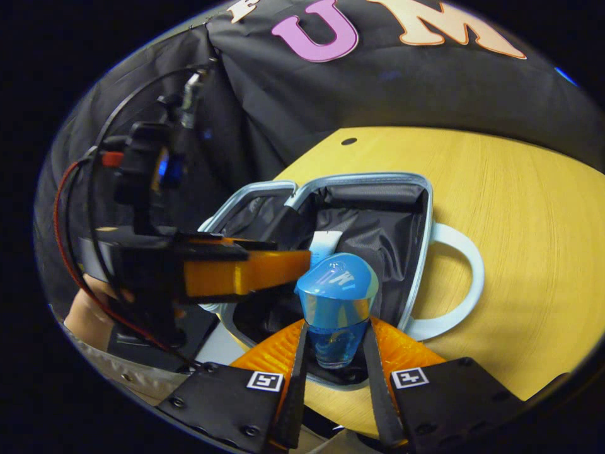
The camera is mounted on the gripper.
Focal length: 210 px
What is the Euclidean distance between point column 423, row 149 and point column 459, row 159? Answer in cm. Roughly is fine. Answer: 11 cm
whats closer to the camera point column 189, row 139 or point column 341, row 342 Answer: point column 341, row 342
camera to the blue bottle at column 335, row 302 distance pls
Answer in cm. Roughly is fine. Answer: 10 cm
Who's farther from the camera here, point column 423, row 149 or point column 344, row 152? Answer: point column 344, row 152
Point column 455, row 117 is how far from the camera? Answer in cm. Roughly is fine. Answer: 38 cm
